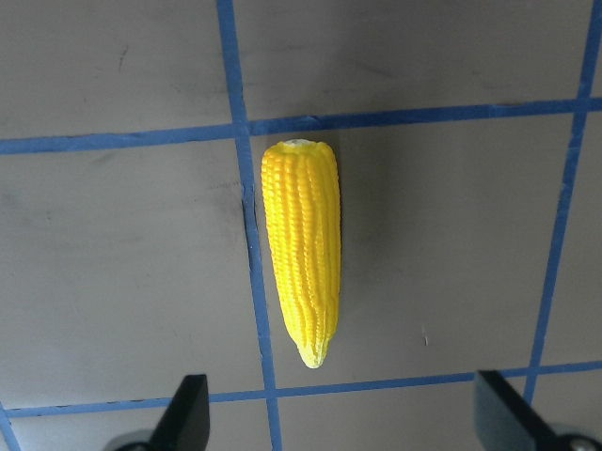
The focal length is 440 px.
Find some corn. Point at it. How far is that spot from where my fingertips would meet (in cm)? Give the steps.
Where the fingertips would meet: pixel (337, 383), depth ≈ 16.0 cm
Corn: pixel (303, 249), depth ≈ 28.5 cm
Ahead = object depth − fingertip depth = 28.5 − 16.0 = 12.5 cm
Right of the fingertips ≈ -1.3 cm
Down from the fingertips ≈ -4.2 cm
Straight-line distance = √(ahead² + right² + down²) = √(12.5² + (-1.3)² + (-4.2)²) = 13.3 cm
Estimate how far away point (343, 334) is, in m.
0.369
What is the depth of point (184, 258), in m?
0.333
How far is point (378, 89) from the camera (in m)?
0.291
